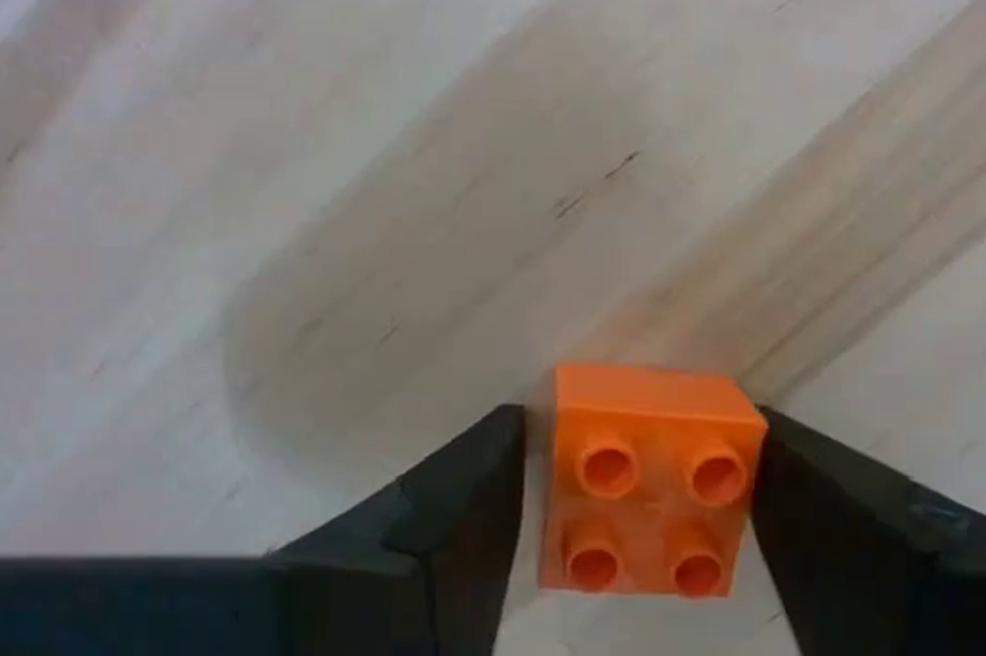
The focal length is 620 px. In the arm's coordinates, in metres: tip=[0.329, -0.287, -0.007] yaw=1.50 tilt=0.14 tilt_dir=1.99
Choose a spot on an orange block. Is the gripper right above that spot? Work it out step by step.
Orange block: pixel (658, 427)
Spot straight below the gripper: (634, 428)
Gap right in the image ≈ -0.002 m
Gap up in the image ≈ 0.011 m
Image right, in the arm's axes = (cos(yaw), sin(yaw)) = (cos(1.50), sin(1.50)) = (0.071, 0.997)
Image up, in the arm's axes = (-sin(yaw), cos(yaw)) = (-0.997, 0.071)
Move = gap right × image right + gap up × image up = -0.002 × (0.071, 0.997) + 0.011 × (-0.997, 0.071) = (-0.011, -0.001) m
Target = tip + move = (0.329, -0.287) + (-0.011, -0.001) = (0.318, -0.288) m
Distance to move = √((-0.011)² + (-0.001)²) = 0.011 m
Lined up (within 0.02 m)? 0.011 < 0.02, so yes
